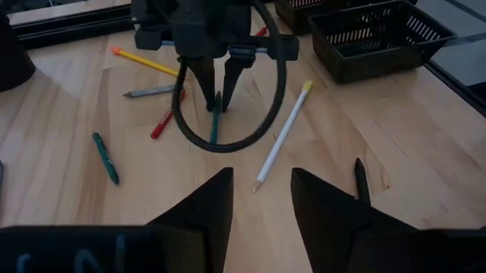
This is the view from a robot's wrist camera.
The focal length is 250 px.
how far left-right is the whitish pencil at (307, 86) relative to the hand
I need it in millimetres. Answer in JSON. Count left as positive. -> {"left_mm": -76}
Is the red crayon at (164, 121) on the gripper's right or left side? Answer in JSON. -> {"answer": "left"}
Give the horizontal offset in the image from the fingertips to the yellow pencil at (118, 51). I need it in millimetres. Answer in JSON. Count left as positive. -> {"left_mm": 233}
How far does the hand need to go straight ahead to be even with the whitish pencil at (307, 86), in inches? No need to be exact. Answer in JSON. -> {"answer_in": 10}
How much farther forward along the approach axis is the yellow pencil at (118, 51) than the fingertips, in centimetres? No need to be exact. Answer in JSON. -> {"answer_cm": 36}
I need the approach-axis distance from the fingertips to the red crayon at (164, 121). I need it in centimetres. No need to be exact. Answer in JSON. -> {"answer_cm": 21}
